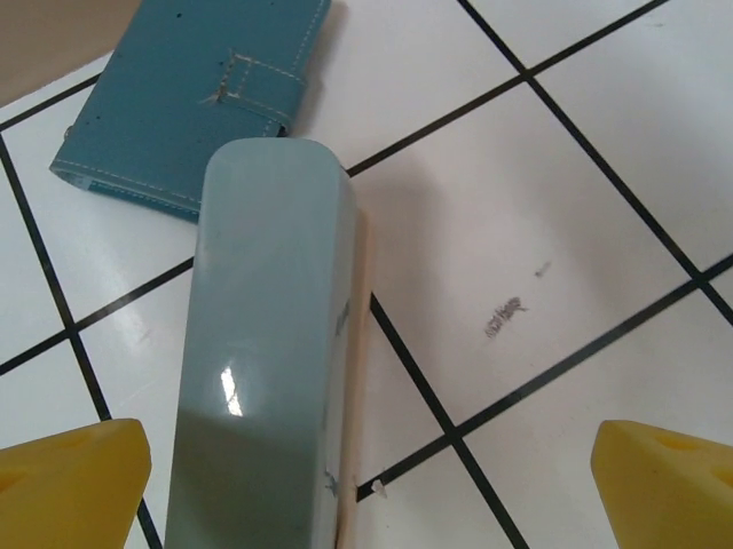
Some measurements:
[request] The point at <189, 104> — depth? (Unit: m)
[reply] 0.169
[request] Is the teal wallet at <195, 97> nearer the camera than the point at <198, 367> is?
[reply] no
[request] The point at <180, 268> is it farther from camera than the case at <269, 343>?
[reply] yes
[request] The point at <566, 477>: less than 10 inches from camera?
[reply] yes
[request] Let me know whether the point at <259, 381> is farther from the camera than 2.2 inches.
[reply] yes
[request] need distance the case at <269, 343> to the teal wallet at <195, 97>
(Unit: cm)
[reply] 11.8
